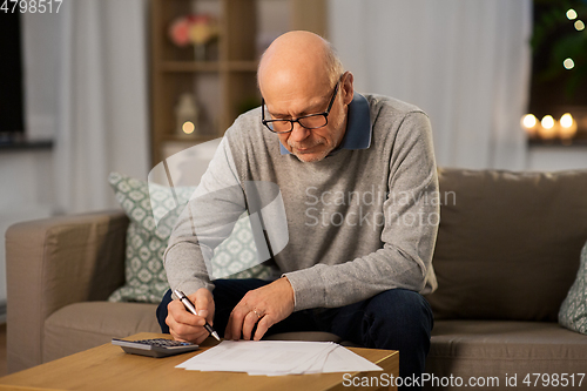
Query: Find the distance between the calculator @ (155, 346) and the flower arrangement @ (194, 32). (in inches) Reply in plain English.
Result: The calculator @ (155, 346) and the flower arrangement @ (194, 32) are 99.0 inches apart.
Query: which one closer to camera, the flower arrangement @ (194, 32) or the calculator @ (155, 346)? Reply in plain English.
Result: Of the flower arrangement @ (194, 32) and the calculator @ (155, 346), the one in front from the camera's view is the calculator.
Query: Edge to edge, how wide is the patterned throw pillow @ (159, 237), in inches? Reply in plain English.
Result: The patterned throw pillow @ (159, 237) is roughly 15.6 inches across.
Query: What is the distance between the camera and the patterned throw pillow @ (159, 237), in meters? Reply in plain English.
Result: From where the picture was taken, the patterned throw pillow @ (159, 237) is about 2.515 meters away.
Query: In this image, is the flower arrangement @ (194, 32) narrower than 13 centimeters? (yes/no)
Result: No.
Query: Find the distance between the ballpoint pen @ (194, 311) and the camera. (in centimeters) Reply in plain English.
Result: The camera sees the ballpoint pen @ (194, 311) at a depth of 173.9 centimeters.
